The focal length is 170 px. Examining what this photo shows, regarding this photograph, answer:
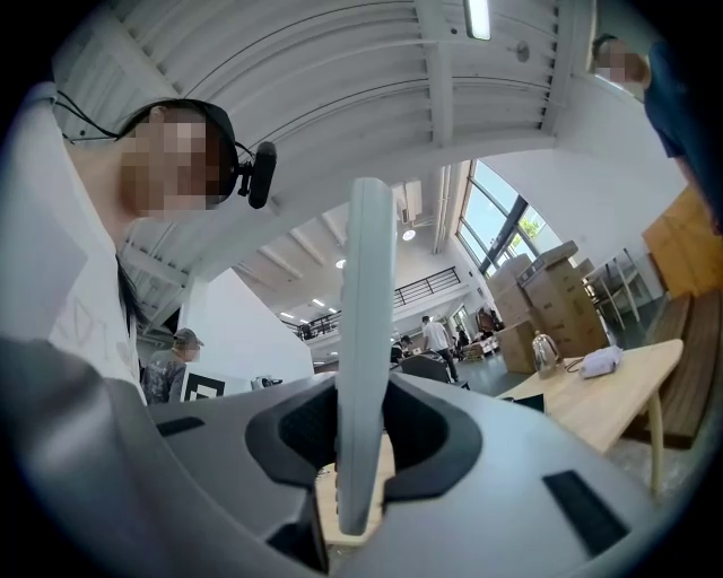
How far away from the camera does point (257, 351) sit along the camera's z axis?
2824 millimetres

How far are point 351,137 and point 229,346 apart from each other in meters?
3.228

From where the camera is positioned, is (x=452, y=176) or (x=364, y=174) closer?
(x=364, y=174)

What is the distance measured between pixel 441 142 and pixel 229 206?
224.8 centimetres

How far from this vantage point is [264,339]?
10.667ft

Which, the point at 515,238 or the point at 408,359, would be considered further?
the point at 515,238

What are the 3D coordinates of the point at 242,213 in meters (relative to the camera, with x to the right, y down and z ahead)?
(-1.319, -0.800, 1.506)

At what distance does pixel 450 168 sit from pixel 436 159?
3.607 meters

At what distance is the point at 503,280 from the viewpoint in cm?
215.2

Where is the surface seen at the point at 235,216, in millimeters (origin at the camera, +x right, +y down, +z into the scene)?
(-1400, -781, 1493)

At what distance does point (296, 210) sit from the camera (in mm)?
1585

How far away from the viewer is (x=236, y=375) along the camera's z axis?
6.831 ft

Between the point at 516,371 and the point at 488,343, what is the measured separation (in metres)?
2.461

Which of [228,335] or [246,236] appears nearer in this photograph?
[246,236]

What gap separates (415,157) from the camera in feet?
4.546

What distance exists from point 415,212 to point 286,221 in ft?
16.506

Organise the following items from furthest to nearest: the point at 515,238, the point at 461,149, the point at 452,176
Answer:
the point at 452,176 → the point at 515,238 → the point at 461,149

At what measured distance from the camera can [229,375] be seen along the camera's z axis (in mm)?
1958

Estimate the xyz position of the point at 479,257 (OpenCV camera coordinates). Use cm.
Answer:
(379.7, -102.4, 503.8)

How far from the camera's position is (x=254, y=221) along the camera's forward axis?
5.312ft

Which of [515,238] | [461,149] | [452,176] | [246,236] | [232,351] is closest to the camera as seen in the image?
[461,149]

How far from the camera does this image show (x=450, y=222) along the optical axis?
5.439 meters

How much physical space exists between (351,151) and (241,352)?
3.267m
